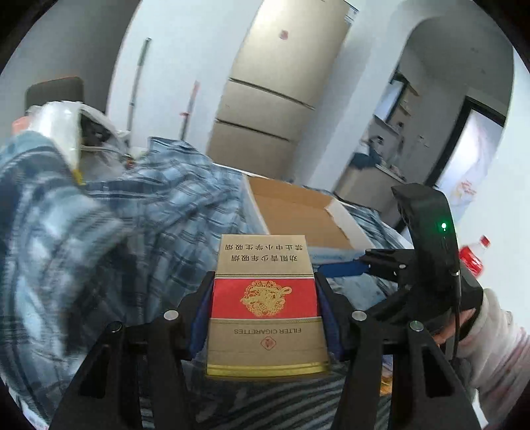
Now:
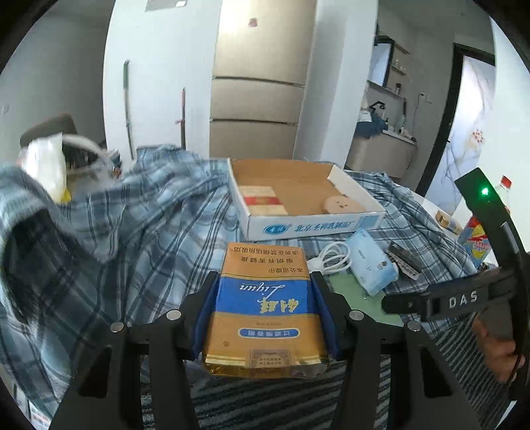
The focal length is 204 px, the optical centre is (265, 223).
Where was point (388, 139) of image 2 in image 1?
[379, 173]
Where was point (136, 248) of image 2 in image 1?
[152, 252]
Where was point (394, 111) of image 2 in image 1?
[390, 148]
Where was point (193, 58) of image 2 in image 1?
[213, 53]
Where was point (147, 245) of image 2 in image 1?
[165, 250]
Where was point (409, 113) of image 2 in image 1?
[404, 153]
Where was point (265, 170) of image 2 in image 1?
[274, 191]
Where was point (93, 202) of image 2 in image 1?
[109, 191]
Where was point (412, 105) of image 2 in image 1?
[409, 145]
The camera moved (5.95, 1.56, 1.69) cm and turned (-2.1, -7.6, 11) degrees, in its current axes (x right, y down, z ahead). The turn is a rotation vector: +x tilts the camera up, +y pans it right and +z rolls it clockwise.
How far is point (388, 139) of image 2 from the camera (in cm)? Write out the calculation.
Same point in image 1: (379, 173)
Lens distortion: too large to triangulate
Depth by eye ≈ 133.5 cm
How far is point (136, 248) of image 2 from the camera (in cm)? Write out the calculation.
Same point in image 1: (152, 252)
Lens distortion: too large to triangulate
Depth by eye ≈ 19.9 cm
